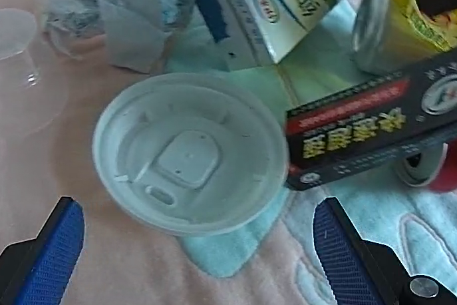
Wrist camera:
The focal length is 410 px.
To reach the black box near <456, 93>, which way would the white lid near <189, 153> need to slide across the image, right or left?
right

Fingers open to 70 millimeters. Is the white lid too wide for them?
Yes

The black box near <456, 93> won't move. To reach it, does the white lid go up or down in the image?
up

